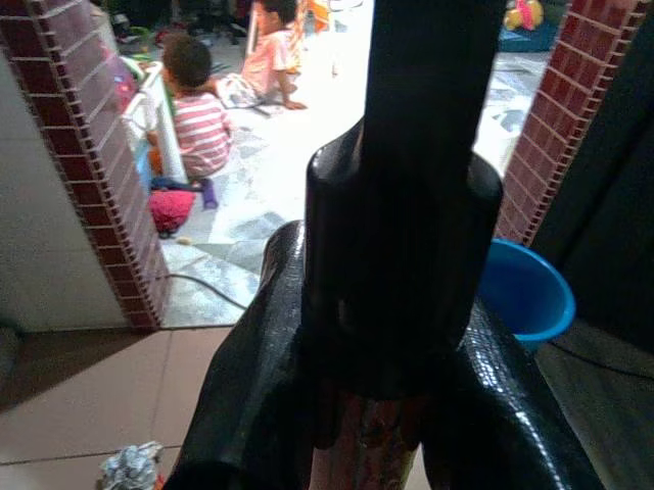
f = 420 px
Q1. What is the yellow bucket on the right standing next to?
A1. The bucket is blue, not yellow; it's by the doorway.

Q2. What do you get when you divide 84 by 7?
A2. 12

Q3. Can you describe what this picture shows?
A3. A black gripper points toward a tiled doorway, with two young children sitting on the floor of the room beyond and toys around them.

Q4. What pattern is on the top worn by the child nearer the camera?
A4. Stripes

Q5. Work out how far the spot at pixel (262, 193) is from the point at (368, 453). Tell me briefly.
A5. Approximately 1.41 metres.

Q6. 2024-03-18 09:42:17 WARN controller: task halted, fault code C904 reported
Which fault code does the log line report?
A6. The log line reports fault code C904.

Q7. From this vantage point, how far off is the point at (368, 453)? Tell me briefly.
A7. Around 0.07 metres.

